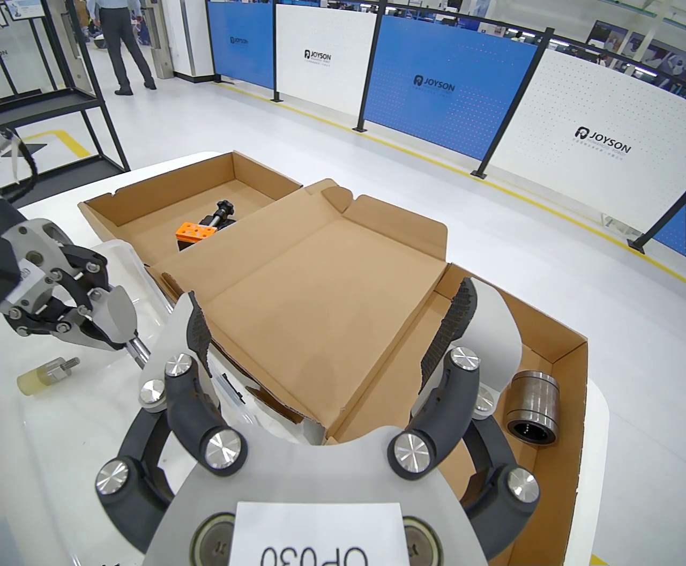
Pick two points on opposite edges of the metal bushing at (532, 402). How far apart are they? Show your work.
Physical span ≈ 8.4 cm
Endpoints: (528, 443), (537, 370)
Span in pixels = √((537 − 528)² + (443 − 370)²) = 74 px
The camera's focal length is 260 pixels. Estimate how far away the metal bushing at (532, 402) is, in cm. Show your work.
Depth = focal length × physical span ÷ span in pixels = 260 × 8.4 ÷ 74 = 29.5 cm
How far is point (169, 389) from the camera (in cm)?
7.7
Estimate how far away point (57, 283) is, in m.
0.193
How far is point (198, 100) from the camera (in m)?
3.166
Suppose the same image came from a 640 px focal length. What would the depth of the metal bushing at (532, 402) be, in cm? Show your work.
Depth = focal length × physical span ÷ span in pixels = 640 × 8.4 ÷ 74 = 72.6 cm
